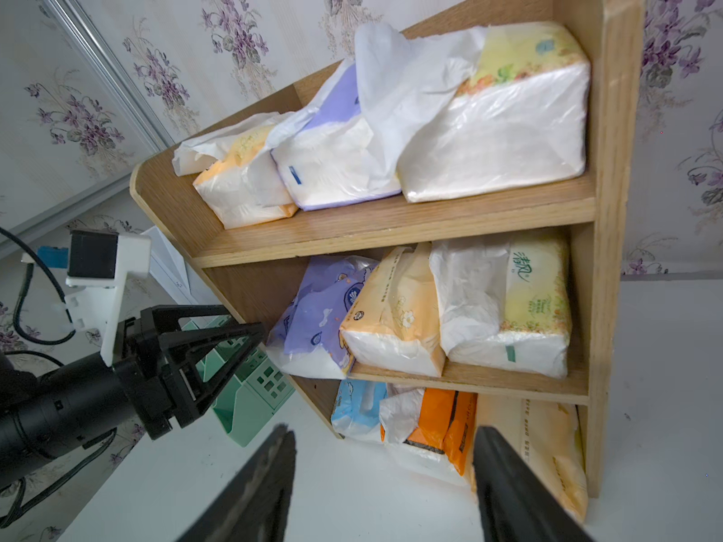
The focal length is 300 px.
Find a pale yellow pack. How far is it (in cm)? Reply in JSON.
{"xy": [389, 330], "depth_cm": 25.1}
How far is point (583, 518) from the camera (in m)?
0.27
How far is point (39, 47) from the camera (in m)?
0.55
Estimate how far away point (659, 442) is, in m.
0.32
